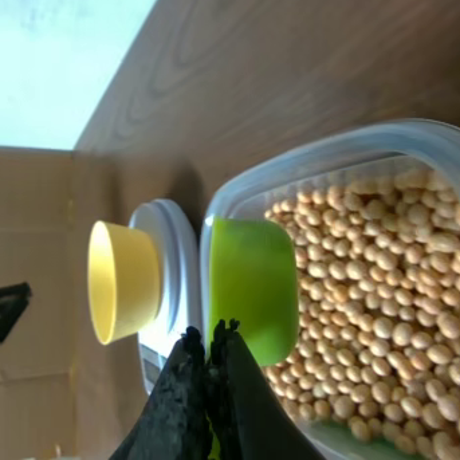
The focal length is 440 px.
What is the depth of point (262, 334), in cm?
11.3
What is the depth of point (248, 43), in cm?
33.5
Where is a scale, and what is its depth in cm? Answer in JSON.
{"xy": [157, 219], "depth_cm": 42.1}
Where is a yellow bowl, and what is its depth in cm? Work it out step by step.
Pixel: (125, 284)
Edges: (124, 227), (124, 337)
Size in the image = 337 - 227 = 110 px
True size ~ 10.1 cm
Distance from the camera = focal length * true size / size in the image = 440 * 10.1 / 110 = 40.4 cm
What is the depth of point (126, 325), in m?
0.390
